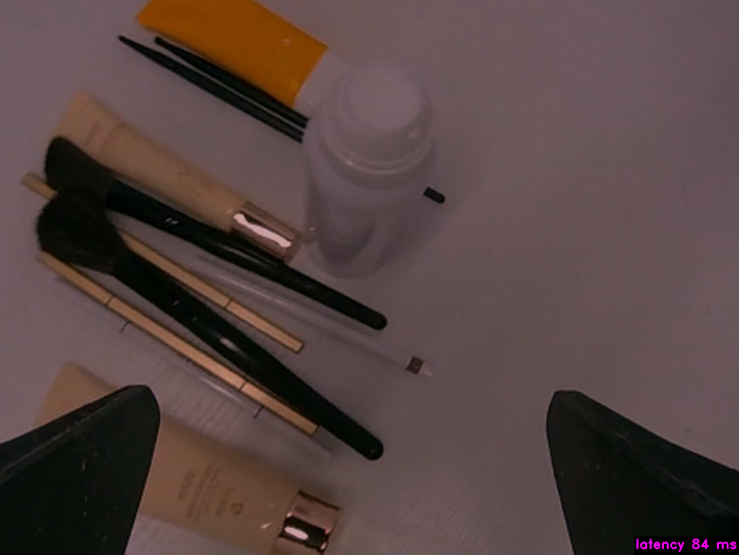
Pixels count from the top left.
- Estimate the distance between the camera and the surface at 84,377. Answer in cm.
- 30 cm
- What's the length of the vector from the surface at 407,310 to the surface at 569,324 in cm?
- 8 cm
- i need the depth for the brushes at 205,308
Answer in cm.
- 31 cm
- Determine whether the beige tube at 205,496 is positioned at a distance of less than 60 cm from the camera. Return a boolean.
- true
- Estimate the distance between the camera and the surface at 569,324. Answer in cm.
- 33 cm
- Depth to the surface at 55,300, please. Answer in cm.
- 31 cm
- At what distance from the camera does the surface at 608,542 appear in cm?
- 11 cm
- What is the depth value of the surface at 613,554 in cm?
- 11 cm
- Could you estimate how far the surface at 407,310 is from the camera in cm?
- 32 cm
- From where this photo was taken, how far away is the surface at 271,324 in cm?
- 31 cm
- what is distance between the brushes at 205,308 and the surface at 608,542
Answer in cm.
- 23 cm
